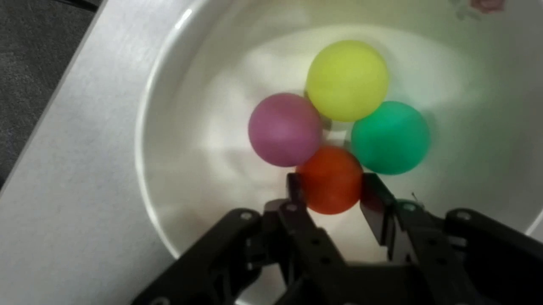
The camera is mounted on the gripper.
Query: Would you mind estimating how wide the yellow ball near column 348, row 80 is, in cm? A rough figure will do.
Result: 4 cm.
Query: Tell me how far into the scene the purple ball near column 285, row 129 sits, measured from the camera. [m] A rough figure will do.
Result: 0.16 m.
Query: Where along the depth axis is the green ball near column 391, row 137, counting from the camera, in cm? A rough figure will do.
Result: 16 cm.
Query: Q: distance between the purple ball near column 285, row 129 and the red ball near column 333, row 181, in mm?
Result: 37 mm.
